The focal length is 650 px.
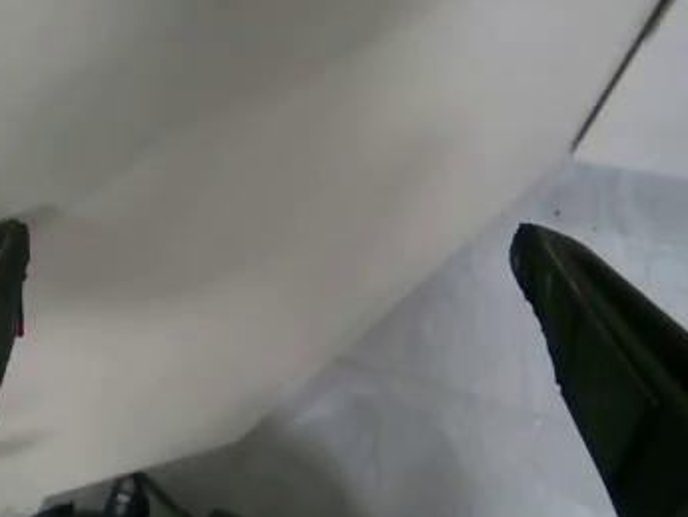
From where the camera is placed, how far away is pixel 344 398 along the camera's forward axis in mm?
717

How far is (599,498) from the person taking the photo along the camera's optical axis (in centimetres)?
67.4

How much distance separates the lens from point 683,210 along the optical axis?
0.71 meters

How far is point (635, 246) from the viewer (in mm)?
713

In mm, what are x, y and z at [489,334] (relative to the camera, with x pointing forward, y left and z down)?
(712, -146, 78)

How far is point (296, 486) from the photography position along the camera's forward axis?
70.8 cm

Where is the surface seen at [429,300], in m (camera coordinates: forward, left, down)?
(0.728, -0.088, 0.045)

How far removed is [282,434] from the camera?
2.356ft

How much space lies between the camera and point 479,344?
2.334 ft

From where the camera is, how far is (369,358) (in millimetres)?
722

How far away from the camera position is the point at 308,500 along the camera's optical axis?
0.70 meters
